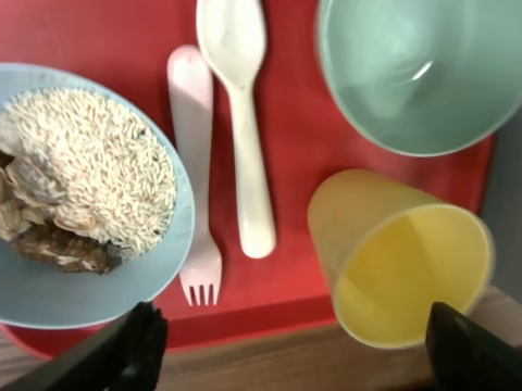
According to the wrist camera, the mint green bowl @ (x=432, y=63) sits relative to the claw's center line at 5.2 cm up.
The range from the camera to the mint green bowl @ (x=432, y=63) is 20.6 cm.
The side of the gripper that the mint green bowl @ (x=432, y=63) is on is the right.
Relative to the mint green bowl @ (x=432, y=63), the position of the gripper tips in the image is lower.
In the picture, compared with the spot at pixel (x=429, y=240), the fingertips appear lower.
